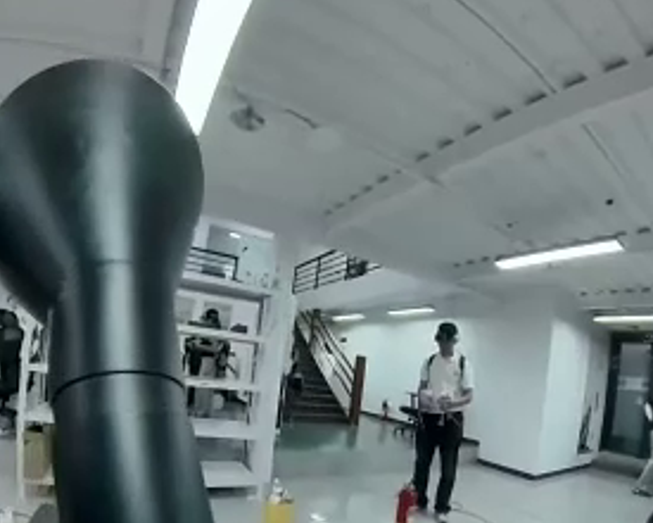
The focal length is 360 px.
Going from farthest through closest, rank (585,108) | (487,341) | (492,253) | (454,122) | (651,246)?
1. (487,341)
2. (492,253)
3. (651,246)
4. (454,122)
5. (585,108)

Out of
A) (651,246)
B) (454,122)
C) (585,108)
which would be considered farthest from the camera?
(651,246)

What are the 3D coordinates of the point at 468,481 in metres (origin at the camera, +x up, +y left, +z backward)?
(-2.645, -1.797, -3.699)

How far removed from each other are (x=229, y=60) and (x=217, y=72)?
21.17 inches

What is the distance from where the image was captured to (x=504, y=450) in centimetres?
448.7

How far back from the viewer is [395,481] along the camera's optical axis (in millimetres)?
3524

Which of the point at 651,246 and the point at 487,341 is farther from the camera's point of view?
the point at 487,341

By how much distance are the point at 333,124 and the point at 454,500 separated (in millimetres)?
3665

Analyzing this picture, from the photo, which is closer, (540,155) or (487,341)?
(540,155)

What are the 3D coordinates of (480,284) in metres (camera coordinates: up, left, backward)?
(-0.262, -2.275, -5.127)

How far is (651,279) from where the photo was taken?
371.0 centimetres

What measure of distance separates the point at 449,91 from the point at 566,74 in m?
0.660

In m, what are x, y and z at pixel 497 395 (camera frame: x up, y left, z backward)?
(-1.930, -2.616, -4.852)

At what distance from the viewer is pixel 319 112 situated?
2541mm

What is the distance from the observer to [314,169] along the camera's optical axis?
10.820 ft

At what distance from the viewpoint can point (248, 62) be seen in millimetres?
2158

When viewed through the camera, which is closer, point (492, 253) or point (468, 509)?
point (468, 509)

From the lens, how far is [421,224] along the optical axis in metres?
3.978

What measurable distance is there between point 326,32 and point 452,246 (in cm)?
310.4

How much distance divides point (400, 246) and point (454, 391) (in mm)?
2237

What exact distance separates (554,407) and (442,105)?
4.468 metres

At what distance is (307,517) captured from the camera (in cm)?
244.8

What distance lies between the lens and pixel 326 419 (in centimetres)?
500.6
